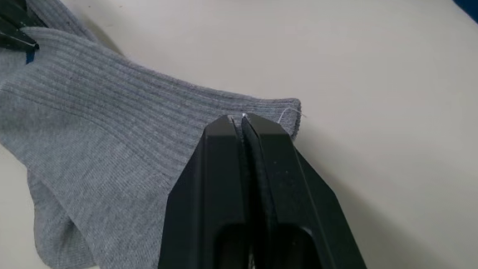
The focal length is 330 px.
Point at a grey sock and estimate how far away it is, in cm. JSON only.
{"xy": [105, 129], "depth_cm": 16.0}
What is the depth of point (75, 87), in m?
0.168
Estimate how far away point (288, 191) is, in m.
0.062
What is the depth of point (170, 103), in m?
0.143
